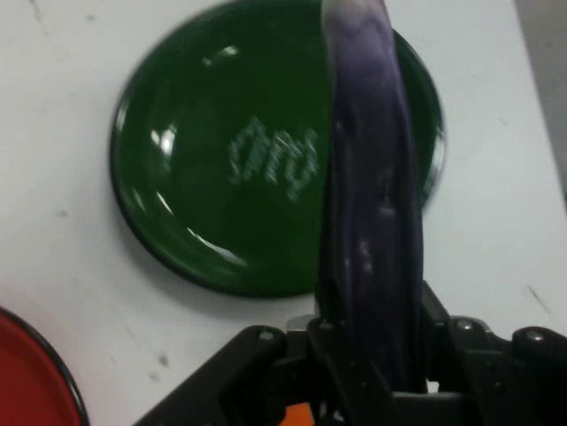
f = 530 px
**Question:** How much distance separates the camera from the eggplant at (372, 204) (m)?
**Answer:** 0.159 meters

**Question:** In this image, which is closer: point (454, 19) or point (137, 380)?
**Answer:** point (137, 380)

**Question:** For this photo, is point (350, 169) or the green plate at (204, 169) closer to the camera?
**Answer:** point (350, 169)

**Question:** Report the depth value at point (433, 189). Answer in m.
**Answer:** 0.350 meters

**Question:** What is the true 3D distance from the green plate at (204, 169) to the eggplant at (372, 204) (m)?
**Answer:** 0.233 meters

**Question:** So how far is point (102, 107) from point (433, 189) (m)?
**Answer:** 0.244 meters

